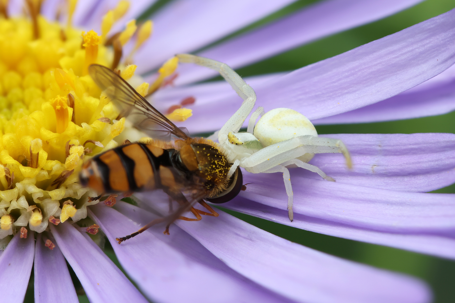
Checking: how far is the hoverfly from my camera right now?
approx. 42mm

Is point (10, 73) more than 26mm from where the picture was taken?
yep

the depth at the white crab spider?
approx. 48mm

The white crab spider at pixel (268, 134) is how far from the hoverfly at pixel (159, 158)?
approx. 9mm

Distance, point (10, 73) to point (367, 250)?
approx. 33mm

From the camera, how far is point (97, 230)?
approx. 48mm

